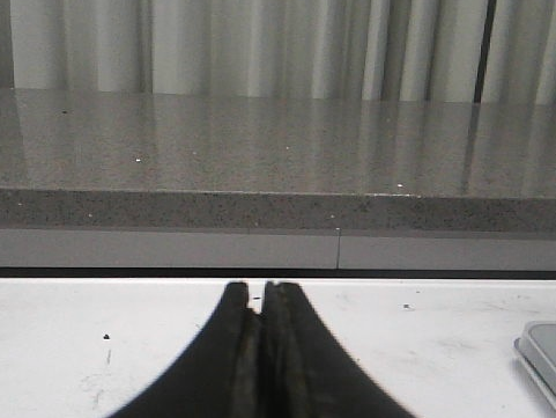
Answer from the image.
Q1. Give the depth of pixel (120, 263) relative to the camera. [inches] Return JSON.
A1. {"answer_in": 23.7}

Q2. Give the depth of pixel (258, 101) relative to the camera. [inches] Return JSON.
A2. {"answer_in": 44.2}

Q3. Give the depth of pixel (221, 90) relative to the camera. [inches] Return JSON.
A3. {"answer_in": 47.5}

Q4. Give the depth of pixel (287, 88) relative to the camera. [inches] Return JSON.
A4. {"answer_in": 47.8}

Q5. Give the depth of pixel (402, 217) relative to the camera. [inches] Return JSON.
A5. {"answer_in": 23.5}

